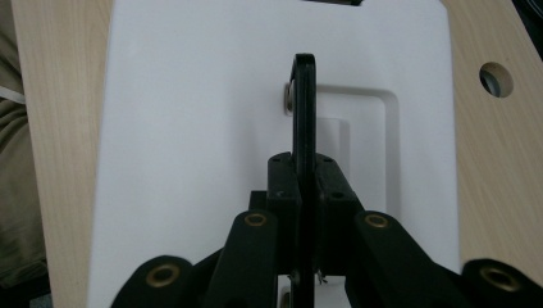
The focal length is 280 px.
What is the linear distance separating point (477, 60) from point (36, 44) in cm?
50.3

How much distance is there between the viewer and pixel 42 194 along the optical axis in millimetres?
243

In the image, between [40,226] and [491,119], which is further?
[491,119]

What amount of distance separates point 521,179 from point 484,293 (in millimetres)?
371

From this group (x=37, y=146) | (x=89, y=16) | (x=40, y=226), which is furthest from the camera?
(x=40, y=226)

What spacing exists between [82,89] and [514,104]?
0.497 m

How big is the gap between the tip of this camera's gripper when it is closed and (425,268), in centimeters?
6.3

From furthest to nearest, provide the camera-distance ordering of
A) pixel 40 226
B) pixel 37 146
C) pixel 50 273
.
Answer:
pixel 40 226, pixel 37 146, pixel 50 273

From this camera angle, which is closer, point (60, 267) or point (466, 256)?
point (60, 267)

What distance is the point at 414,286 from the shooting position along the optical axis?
52 mm

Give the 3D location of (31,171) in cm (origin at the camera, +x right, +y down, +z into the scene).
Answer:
(-27.6, 2.0, 31.8)

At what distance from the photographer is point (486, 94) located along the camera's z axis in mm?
345

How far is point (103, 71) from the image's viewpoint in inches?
10.84

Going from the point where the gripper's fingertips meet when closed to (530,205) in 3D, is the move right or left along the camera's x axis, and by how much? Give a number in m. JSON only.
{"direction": "right", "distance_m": 0.290}

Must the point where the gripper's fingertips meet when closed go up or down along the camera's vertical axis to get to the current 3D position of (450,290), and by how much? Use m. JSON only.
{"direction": "down", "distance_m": 0.019}

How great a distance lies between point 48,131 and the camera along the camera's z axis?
0.255 m

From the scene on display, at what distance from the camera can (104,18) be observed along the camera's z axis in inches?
11.34

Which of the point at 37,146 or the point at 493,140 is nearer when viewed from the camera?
the point at 37,146

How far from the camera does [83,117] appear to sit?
0.263m

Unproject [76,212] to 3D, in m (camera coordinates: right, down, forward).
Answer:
(-0.172, 0.052, 0.243)

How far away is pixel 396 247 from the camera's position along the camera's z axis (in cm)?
6.3

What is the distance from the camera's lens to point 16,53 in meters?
0.353

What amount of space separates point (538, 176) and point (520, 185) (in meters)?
0.029

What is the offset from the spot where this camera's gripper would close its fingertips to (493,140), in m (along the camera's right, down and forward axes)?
(0.258, -0.022, 0.218)

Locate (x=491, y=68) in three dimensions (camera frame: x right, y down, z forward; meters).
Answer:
(0.292, -0.113, 0.367)

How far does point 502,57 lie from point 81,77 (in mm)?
504

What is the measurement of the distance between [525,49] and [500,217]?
24.0 centimetres
